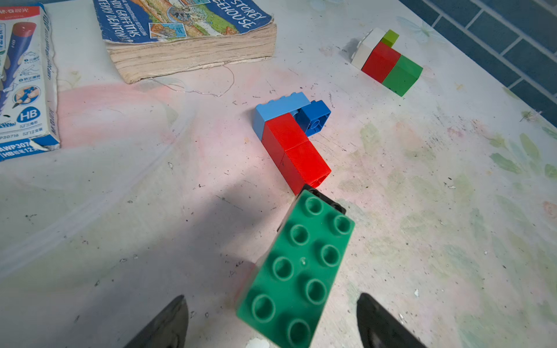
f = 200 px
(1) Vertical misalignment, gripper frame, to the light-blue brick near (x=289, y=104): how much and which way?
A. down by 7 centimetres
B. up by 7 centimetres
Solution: B.
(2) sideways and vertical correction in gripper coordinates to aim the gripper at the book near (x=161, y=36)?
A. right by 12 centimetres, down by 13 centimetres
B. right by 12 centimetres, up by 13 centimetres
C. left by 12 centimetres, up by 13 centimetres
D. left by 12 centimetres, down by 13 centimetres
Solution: C.
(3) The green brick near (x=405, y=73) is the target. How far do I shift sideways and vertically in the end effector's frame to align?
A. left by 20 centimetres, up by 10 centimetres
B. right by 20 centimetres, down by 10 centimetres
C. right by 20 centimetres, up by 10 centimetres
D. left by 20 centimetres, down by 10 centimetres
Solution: C.
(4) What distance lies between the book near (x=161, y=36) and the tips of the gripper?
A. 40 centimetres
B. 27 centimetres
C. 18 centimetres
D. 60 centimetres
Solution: B.
